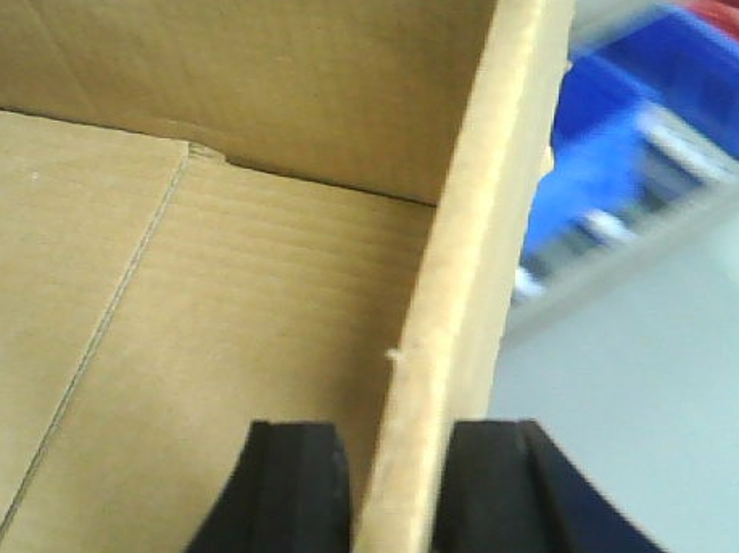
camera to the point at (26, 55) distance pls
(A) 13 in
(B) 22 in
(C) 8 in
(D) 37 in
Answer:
A
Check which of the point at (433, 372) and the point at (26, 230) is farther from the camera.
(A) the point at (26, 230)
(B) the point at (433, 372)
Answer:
A
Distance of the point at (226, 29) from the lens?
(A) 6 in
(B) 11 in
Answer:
B
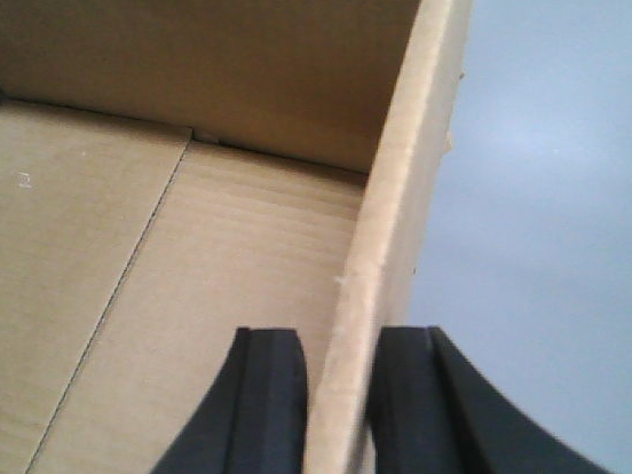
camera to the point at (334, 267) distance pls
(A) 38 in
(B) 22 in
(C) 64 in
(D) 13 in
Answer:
D
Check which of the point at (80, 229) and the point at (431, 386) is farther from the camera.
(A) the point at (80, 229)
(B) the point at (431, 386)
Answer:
A
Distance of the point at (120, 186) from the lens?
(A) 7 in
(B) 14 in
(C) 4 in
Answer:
B
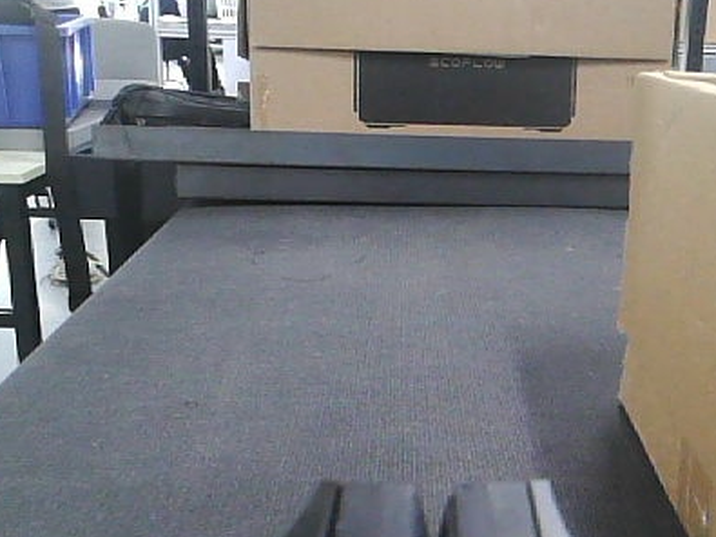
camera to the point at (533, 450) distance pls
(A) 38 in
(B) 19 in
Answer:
B
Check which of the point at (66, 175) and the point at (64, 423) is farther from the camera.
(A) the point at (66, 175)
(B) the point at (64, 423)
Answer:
A
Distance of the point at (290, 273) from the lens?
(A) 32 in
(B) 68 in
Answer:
A
